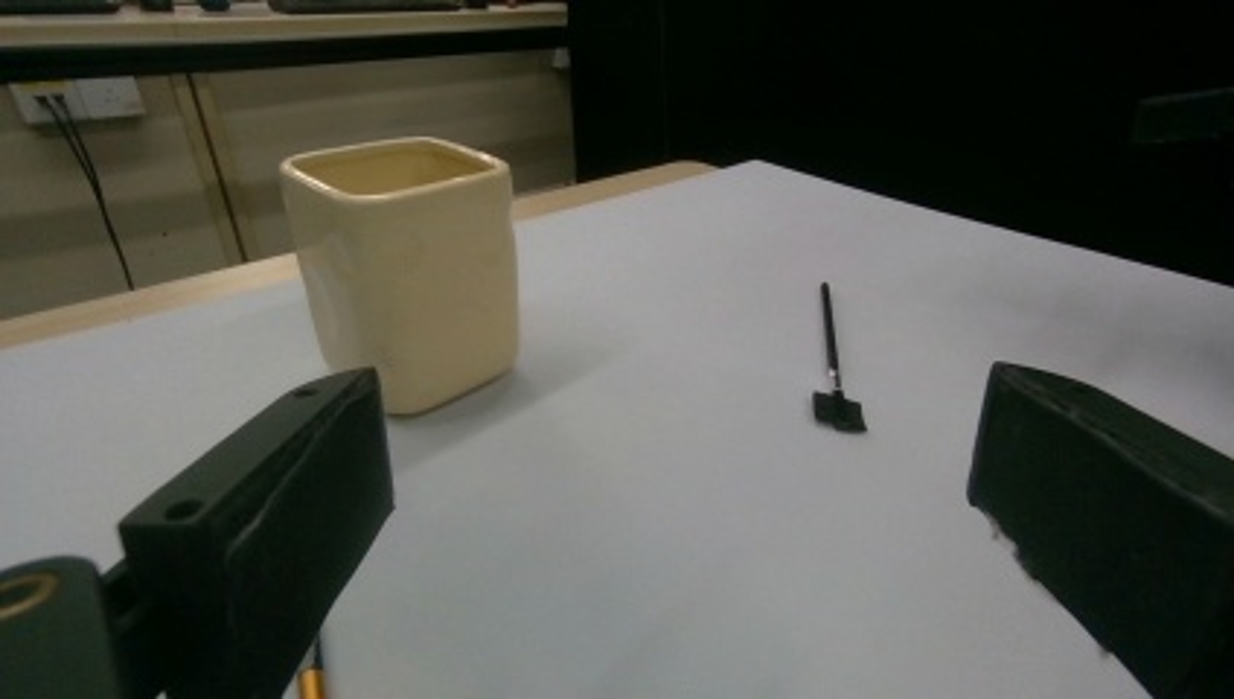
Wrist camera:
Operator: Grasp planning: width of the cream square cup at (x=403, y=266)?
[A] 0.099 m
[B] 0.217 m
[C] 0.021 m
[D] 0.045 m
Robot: A
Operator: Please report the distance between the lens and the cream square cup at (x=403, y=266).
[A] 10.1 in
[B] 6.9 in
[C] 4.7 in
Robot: A
